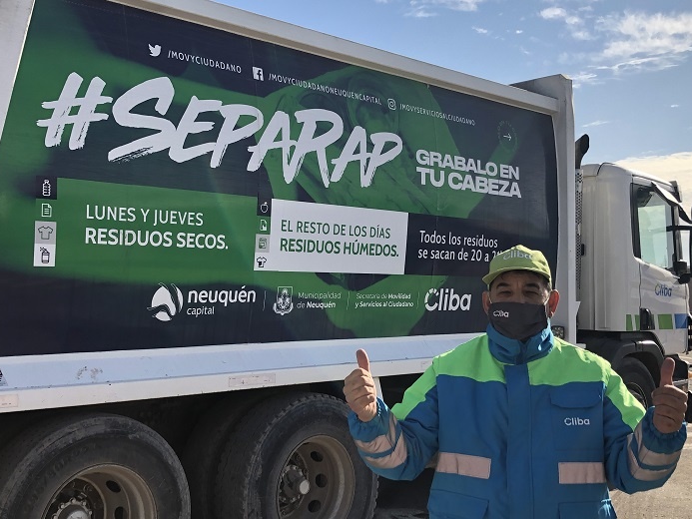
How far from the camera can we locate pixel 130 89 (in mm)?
3748

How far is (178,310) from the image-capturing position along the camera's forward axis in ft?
12.8

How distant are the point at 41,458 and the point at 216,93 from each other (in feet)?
6.64

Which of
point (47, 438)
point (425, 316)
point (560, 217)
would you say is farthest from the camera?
point (560, 217)

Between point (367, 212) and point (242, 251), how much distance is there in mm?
984

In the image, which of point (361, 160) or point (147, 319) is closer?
point (147, 319)

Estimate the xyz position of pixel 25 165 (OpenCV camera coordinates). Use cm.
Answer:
(-142, -42, 337)

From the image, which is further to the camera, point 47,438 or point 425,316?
point 425,316

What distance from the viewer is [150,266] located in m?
3.79

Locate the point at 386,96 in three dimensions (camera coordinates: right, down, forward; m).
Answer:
(0.27, -1.07, 5.00)

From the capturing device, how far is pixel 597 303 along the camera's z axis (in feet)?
23.5

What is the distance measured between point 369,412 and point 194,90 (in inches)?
93.3

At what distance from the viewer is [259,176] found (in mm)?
4237

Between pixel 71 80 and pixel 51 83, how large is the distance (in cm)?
10

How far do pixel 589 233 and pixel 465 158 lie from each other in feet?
7.66

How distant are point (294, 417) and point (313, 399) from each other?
17cm

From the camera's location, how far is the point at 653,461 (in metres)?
2.24

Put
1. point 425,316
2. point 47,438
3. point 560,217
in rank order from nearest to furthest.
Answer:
1. point 47,438
2. point 425,316
3. point 560,217

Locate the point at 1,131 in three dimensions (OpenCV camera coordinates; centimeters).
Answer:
(-149, -56, 330)

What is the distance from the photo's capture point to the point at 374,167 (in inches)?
190

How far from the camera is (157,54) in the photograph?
3883mm

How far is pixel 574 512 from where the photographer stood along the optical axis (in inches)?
89.3

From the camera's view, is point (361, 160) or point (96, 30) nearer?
point (96, 30)
